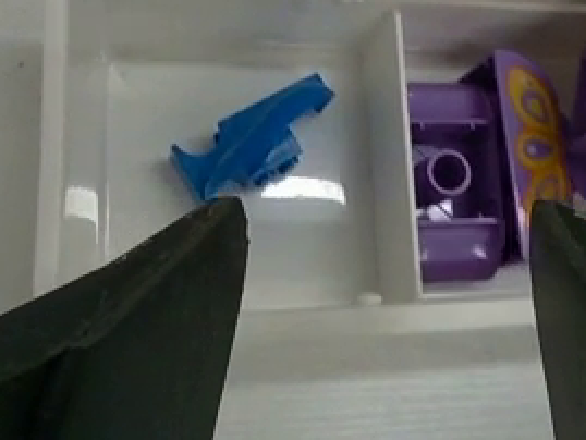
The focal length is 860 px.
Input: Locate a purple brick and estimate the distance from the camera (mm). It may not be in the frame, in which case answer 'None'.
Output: 456,184, 248 millimetres
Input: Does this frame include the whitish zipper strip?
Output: no
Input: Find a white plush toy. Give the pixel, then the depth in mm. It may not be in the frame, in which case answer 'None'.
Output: None
